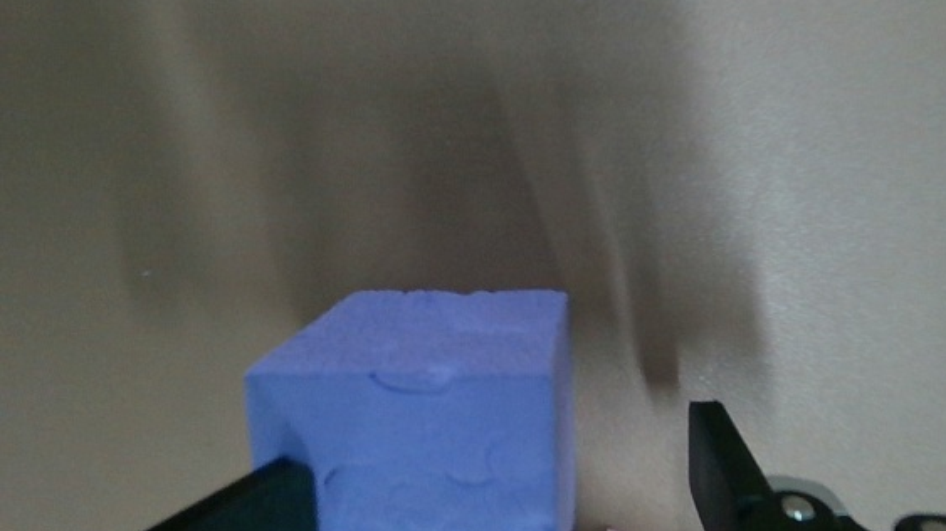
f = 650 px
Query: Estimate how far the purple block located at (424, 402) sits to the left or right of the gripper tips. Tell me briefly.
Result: 10 millimetres left, more or less.
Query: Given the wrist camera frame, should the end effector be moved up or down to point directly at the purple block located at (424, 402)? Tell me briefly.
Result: Up, toward the purple block located at (424, 402).
